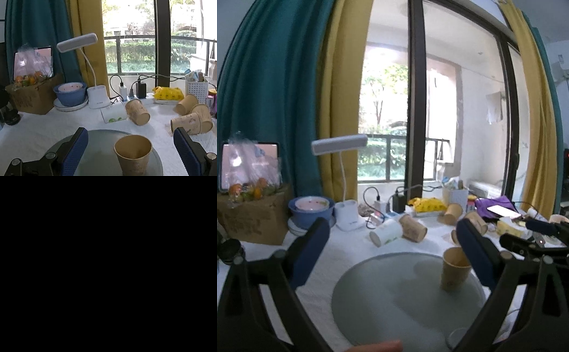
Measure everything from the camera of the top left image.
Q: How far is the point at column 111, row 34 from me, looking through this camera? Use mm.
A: That's 1931 millimeters.
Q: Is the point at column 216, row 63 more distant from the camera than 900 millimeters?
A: yes
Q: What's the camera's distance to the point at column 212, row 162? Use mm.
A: It's 55 millimeters away.
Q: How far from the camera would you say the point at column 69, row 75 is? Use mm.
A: Close to 674 millimeters.
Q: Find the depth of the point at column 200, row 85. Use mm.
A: About 458 millimeters from the camera.
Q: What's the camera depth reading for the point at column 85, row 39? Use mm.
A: Somewhere near 441 millimeters.
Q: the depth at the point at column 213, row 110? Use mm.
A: Depth: 418 millimeters.
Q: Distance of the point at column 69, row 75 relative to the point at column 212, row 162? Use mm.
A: Around 683 millimeters.
